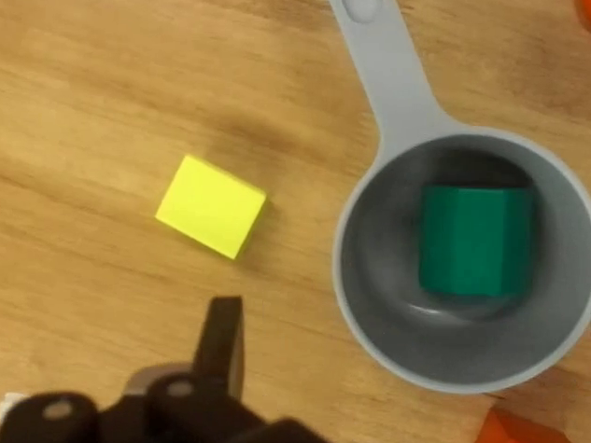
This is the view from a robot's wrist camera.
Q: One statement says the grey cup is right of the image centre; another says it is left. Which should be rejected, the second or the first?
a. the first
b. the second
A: b
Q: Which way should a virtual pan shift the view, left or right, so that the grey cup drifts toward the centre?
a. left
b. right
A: b
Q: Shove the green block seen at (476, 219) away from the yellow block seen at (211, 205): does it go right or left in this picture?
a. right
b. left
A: a
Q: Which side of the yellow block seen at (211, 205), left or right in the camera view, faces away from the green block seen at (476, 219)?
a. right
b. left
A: b
